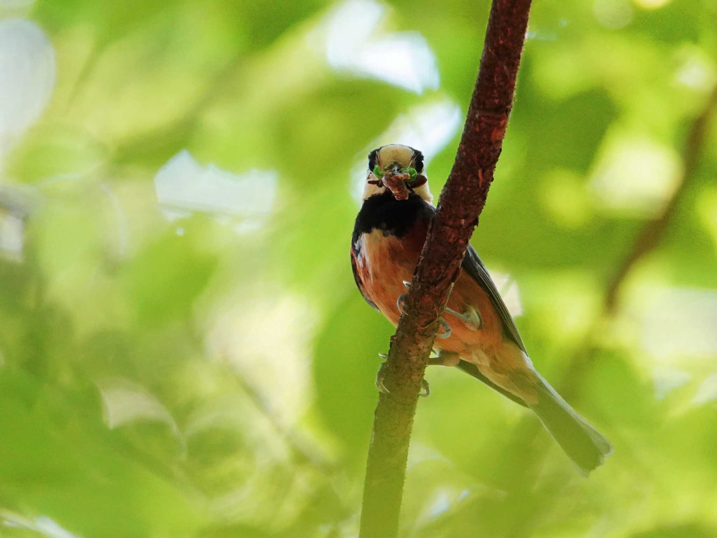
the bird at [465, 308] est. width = 5.1 centimeters
